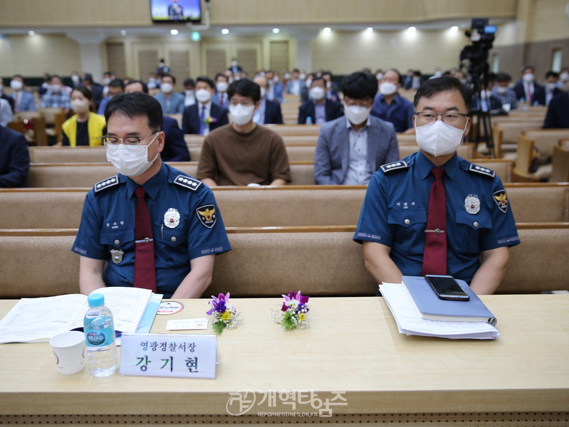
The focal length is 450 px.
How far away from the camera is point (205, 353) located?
1133 millimetres

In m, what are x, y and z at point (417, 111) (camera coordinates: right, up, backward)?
(0.58, 0.44, -1.96)

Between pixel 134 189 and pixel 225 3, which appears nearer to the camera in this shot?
pixel 134 189

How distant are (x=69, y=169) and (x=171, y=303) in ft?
7.67

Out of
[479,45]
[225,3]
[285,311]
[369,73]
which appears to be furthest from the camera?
[225,3]

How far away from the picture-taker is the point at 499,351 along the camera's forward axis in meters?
1.24

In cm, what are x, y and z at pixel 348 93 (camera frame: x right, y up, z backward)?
(45, 85, -317)

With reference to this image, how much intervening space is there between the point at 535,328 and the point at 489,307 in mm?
161

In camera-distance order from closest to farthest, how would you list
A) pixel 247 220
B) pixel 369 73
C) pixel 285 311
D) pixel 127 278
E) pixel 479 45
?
pixel 285 311, pixel 127 278, pixel 247 220, pixel 369 73, pixel 479 45

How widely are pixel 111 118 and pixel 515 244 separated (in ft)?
5.64

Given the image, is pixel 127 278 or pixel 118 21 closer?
pixel 127 278

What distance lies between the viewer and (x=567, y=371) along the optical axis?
115 centimetres

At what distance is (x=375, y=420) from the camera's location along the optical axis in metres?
1.15

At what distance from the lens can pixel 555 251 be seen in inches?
81.6

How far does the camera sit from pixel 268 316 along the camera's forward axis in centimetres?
143

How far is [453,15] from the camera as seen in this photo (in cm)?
1379

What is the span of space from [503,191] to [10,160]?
10.9 feet

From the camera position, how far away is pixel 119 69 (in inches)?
711

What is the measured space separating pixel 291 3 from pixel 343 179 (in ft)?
42.5

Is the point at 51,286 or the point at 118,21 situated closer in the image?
the point at 51,286

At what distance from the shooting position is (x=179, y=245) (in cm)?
183

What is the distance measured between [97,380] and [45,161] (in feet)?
12.0

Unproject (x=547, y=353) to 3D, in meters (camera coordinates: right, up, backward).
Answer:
(0.71, -0.38, -1.23)
